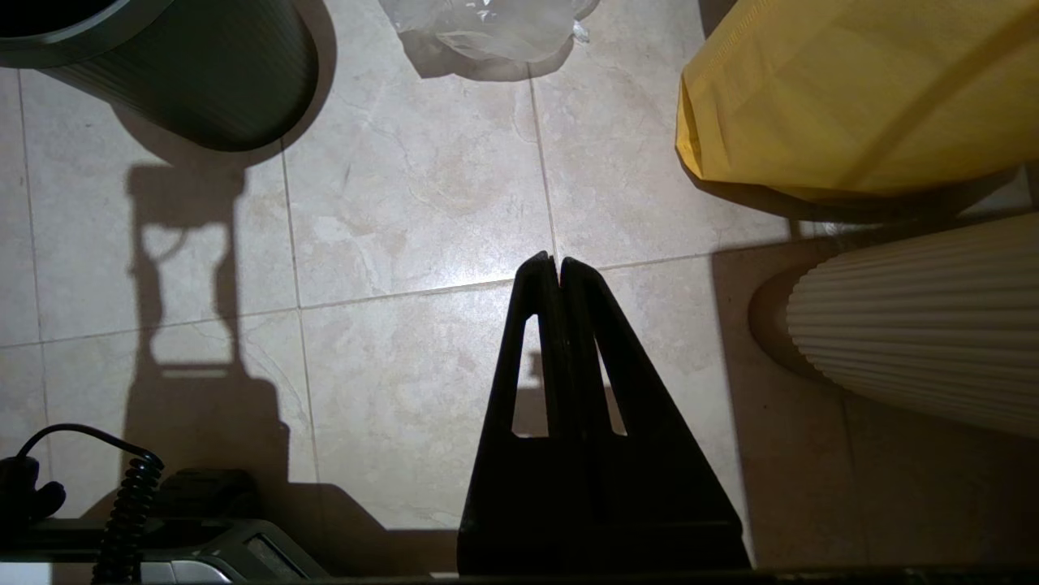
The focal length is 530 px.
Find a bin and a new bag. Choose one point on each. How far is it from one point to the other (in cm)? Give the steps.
Bin: at (211, 72), depth ~ 46.3 cm
New bag: at (487, 32), depth ~ 61.5 cm
Gap across the image ~ 26.0 cm
Depth gap = 61.5 - 46.3 = 15.2 cm
Total distance = sqrt(gap across the image**2 + depth gap**2) = sqrt(26.0**2 + 15.2**2) = 30.1 cm
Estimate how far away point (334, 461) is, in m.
0.601
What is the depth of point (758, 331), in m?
0.586
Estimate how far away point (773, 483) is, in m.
0.597
